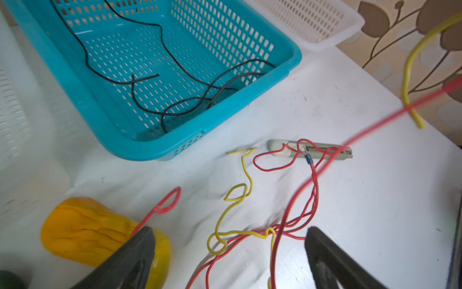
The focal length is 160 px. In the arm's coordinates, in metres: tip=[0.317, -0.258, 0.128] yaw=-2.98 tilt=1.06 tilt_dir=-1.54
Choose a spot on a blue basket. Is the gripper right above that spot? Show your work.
Blue basket: pixel (217, 34)
Going straight down, the gripper lands at: (207, 247)
Offset right in the image: about -0.011 m, after correcting for the viewing angle (in raw pixels, the point is right of the landing spot)
Offset up in the image: about 0.317 m
Image right, in the arm's axes = (cos(yaw), sin(yaw)) = (cos(-2.98), sin(-2.98)) = (-0.987, -0.161)
Image up, in the arm's axes = (-sin(yaw), cos(yaw)) = (0.161, -0.987)
Move = offset right * image right + offset up * image up = -0.011 * (-0.987, -0.161) + 0.317 * (0.161, -0.987) = (0.062, -0.311) m
Target = tip + move = (0.317, -0.258) + (0.062, -0.311) = (0.379, -0.569) m
Distance to move = sqrt(0.062^2 + (-0.311)^2) = 0.317 m
Lined up (within 0.02 m)? 0.317 >= 0.02, so no
